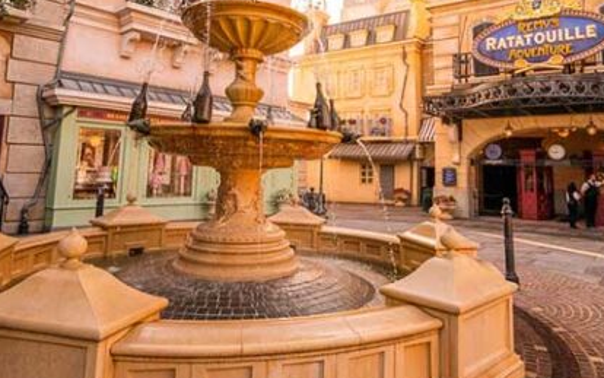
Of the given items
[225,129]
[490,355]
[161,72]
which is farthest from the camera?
[161,72]

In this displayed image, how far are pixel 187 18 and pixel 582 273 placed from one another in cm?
874

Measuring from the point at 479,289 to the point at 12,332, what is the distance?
3286mm

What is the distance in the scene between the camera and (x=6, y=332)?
2.60m

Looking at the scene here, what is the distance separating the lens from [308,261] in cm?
614

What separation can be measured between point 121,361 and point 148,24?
40.2 feet

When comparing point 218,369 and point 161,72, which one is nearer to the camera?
point 218,369

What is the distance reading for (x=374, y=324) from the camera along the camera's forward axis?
3081mm

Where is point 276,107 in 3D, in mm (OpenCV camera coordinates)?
(-1087, -3466, 16922)

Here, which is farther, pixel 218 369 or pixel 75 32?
pixel 75 32

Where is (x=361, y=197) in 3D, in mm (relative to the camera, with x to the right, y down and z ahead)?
(3867, 394, 28067)

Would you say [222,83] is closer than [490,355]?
No

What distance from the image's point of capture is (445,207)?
18.3 m

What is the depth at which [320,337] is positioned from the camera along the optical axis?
2.87 m

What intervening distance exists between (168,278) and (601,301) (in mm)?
6361

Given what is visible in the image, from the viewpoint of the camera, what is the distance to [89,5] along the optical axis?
1180cm

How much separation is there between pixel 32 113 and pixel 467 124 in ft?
53.2

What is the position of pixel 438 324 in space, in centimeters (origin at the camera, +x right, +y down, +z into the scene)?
(101, 98, 327)

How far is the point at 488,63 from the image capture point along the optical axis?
1527 cm

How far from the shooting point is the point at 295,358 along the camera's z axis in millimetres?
2838

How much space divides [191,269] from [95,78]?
378 inches

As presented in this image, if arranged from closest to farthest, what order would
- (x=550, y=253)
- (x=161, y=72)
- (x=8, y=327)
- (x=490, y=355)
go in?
(x=8, y=327) < (x=490, y=355) < (x=550, y=253) < (x=161, y=72)

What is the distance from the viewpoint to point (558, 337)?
504cm
